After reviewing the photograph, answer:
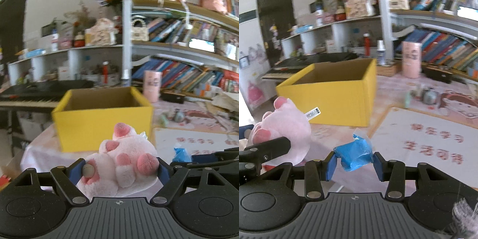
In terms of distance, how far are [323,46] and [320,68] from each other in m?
0.754

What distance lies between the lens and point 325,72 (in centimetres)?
48.2

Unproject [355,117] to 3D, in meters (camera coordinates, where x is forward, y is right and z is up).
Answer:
(0.317, -0.007, 0.004)

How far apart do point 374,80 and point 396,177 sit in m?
0.390

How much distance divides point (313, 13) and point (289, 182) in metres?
1.516

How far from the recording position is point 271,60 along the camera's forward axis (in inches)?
77.68

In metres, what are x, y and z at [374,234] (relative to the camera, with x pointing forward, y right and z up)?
(0.035, 0.006, -0.039)

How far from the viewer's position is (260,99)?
81.90 inches

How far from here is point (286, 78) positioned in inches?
31.64

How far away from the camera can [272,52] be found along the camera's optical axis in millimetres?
1806

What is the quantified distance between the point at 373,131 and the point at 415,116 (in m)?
0.126

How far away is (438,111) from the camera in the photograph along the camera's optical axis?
35.1 centimetres

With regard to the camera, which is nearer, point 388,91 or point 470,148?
point 470,148

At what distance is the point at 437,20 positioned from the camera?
500 millimetres

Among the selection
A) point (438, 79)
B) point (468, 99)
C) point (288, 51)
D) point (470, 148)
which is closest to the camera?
point (470, 148)

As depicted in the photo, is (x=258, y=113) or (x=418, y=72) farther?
(x=258, y=113)

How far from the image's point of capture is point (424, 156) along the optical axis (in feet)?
0.794

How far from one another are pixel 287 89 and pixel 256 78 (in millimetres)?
2401

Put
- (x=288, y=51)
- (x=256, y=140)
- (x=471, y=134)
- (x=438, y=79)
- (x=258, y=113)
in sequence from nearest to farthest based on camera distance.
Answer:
1. (x=256, y=140)
2. (x=471, y=134)
3. (x=438, y=79)
4. (x=288, y=51)
5. (x=258, y=113)

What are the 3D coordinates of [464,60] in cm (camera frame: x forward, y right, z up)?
(50.9, 55.6, 31.1)

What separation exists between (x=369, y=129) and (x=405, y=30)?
592 mm

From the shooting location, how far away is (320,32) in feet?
3.664

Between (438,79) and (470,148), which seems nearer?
(470,148)
